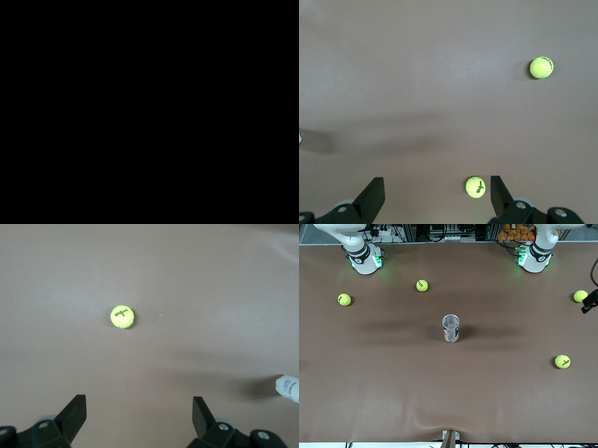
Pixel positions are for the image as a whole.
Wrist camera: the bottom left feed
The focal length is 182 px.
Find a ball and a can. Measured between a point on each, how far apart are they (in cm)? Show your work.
Ball: at (122, 316), depth ≈ 51.9 cm
Can: at (289, 387), depth ≈ 54.3 cm
Gap in the image plane ≈ 54.3 cm
Depth gap = 54.3 − 51.9 = 2.4 cm
Straight-line distance = √(gap in the image plane² + depth gap²) = √(54.3² + 2.4²) = 54.4 cm
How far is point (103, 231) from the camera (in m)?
0.559
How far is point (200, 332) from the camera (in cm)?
59.1
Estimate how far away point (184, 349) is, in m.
0.594
